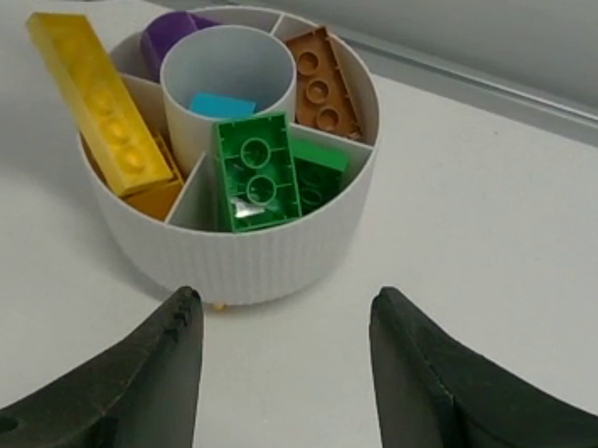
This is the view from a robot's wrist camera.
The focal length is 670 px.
Q: Quick question, how long is the yellow brick seen at x=127, y=155? Report lengths in centimeters. Tell me briefly.
A: Measured end to end, the yellow brick seen at x=127, y=155 is approximately 9.7 centimeters.
